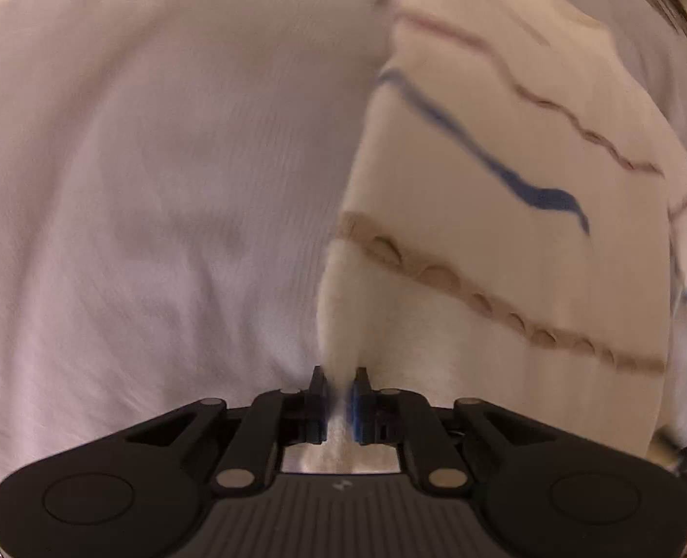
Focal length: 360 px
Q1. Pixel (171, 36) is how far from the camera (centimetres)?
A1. 17.0cm.

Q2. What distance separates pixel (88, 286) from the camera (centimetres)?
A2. 13.5cm.

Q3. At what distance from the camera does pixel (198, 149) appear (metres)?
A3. 0.159m.

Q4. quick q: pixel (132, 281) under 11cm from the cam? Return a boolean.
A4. False

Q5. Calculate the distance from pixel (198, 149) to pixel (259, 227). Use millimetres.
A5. 52mm.

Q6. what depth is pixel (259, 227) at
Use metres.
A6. 0.160m.

